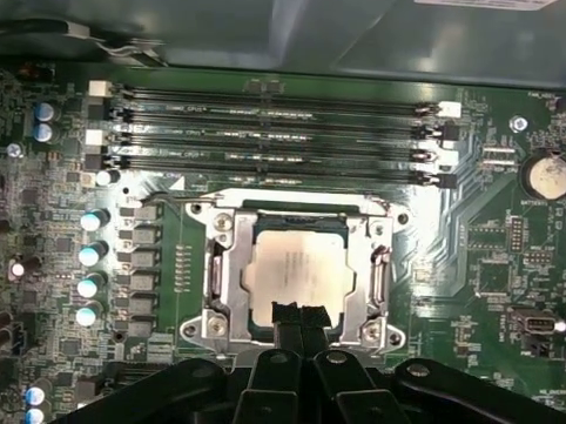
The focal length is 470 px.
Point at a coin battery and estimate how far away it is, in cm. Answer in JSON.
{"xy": [544, 174], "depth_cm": 21.4}
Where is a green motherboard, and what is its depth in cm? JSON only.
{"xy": [48, 249], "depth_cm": 21.2}
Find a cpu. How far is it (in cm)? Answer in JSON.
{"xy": [290, 266], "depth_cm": 20.7}
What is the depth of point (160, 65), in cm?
21.3
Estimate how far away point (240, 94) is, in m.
0.213
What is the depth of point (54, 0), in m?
0.138
